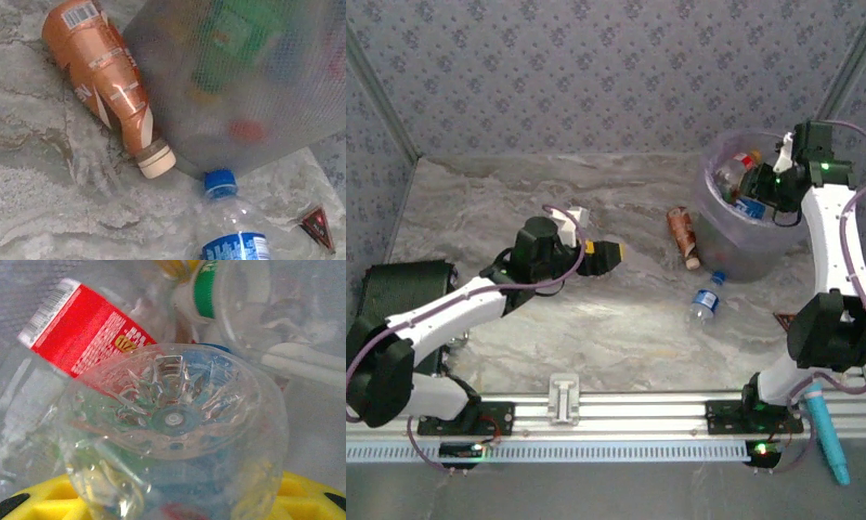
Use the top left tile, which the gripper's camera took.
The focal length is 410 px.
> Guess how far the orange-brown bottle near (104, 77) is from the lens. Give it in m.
I'd estimate 0.338 m.
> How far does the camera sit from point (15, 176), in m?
0.292 m from the camera.
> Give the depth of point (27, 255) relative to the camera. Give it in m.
The camera is 0.270 m from point (27, 255).
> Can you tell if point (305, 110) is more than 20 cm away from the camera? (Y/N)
Y
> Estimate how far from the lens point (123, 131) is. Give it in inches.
About 13.8 in from the camera.
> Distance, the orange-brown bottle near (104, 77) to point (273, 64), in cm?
13.5 cm or so.
